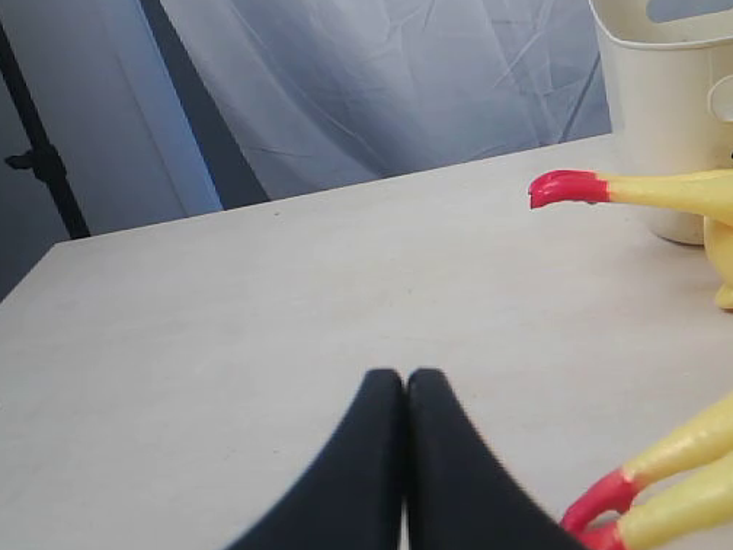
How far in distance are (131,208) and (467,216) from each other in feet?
2.32

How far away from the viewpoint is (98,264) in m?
0.70

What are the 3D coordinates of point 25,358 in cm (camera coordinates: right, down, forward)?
(-26.5, 6.4, 58.3)

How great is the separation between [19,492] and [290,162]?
2.073ft

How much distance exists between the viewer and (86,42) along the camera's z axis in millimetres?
998

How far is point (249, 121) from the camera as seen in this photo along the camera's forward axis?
0.98 metres

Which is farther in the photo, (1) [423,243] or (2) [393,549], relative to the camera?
(1) [423,243]

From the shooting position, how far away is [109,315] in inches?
24.01

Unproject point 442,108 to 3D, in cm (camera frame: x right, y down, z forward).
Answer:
(9.3, -20.2, 85.6)

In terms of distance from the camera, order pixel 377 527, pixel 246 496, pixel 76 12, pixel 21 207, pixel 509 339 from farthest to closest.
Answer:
pixel 21 207
pixel 76 12
pixel 509 339
pixel 246 496
pixel 377 527

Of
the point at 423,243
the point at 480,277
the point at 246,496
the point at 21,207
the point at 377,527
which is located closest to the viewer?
the point at 377,527

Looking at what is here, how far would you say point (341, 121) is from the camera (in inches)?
36.35

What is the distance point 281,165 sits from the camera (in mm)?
1012

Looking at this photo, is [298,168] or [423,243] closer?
[423,243]

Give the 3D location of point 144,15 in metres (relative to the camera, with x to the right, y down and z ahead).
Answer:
(-0.290, -0.341, 0.940)

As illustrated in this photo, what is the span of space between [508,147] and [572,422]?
1.775ft

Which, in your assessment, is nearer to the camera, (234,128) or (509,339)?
(509,339)

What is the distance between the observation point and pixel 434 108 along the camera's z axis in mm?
859

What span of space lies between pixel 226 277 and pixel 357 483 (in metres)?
0.55

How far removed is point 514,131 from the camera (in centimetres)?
84.9

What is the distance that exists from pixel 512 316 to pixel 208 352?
217mm

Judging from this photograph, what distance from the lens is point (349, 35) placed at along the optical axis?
0.83m

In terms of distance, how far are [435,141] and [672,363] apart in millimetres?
544
